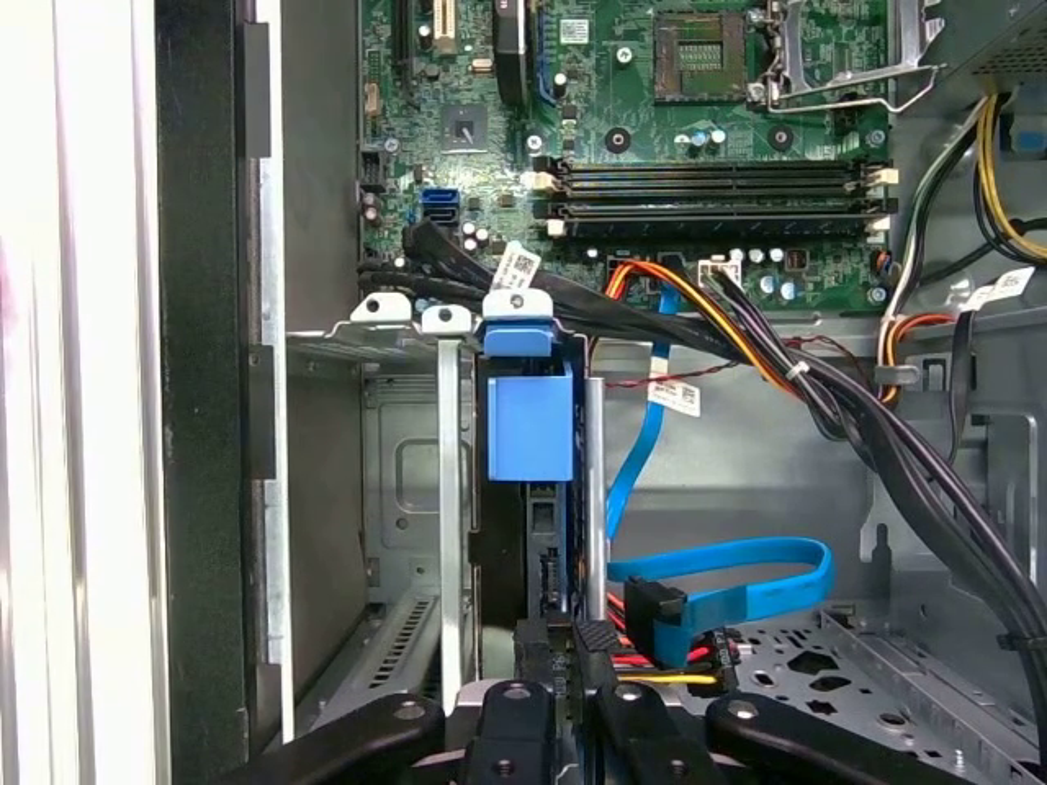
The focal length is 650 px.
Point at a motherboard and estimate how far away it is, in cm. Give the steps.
Position in the image: (594, 134)
Edge pixels: (362, 157), (889, 157)
Size in the image = 889 - 362 = 527 px
Physical size ≈ 24.3 cm
Depth = focal length · physical size / size in the image = 650 · 24.3 / 527 = 30.0 cm
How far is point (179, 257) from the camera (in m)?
0.147
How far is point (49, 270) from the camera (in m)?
0.330
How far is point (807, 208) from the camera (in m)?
0.288
